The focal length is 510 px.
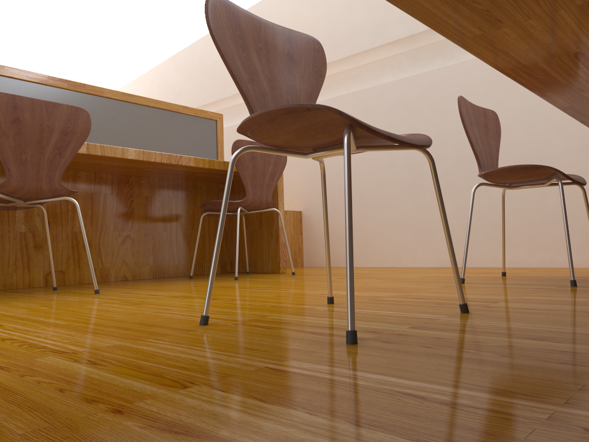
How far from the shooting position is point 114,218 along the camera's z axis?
2.66 m

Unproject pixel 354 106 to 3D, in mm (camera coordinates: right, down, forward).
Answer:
(415, -788, 3520)

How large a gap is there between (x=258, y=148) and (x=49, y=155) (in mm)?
1078

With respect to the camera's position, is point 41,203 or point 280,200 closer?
point 41,203

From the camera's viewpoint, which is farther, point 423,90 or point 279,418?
point 423,90

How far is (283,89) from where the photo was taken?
1.19 m

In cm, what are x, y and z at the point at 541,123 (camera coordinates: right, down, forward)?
(131, -52, 271)

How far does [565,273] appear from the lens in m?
2.17

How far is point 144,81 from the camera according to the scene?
532cm

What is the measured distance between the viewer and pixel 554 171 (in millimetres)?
1673

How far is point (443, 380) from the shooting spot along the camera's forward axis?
0.55 m

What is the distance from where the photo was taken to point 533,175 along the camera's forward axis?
5.67 ft

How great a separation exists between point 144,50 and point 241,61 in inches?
195

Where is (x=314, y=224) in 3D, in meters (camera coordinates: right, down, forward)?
(0.15, 0.02, 3.75)

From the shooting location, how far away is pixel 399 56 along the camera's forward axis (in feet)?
11.6

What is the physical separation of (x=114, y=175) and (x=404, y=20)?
6.70ft

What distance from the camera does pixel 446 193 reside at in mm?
3058

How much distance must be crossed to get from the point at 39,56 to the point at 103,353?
798 cm

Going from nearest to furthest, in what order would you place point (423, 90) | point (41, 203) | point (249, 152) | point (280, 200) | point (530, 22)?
point (530, 22), point (41, 203), point (249, 152), point (280, 200), point (423, 90)

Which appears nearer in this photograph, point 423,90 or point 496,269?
point 496,269

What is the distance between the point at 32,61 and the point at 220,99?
4.72m

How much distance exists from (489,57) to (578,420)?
0.92 m

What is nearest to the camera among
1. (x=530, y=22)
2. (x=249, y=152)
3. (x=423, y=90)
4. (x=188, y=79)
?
(x=530, y=22)
